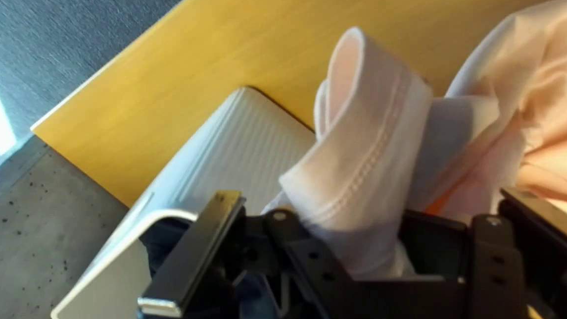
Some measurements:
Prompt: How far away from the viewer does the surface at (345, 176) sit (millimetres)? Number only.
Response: 115

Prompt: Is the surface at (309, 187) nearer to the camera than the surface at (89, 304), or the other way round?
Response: surface at (309, 187)

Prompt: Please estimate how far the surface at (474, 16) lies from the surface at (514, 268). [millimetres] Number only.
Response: 220

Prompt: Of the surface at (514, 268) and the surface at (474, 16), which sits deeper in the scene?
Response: surface at (474, 16)

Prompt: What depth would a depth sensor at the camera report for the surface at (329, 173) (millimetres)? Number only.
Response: 115

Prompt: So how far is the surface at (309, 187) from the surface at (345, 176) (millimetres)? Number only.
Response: 12

